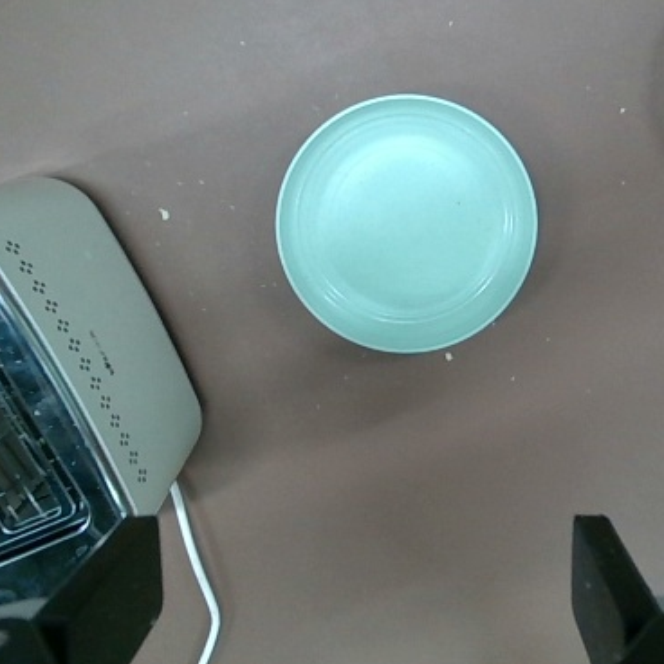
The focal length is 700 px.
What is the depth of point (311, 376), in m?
0.58
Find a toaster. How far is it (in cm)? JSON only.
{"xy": [0, 311], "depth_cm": 37.5}
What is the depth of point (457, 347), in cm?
58.0
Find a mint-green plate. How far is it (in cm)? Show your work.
Location: (405, 212)
Opposite edges: (276, 224), (536, 224)
Span in the image = 536 − 276 = 260 px
Physical span ≈ 19.9 cm
Depth = focal length × physical span ÷ span in the image = 700 × 19.9 ÷ 260 = 53.6 cm
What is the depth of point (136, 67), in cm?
52.1
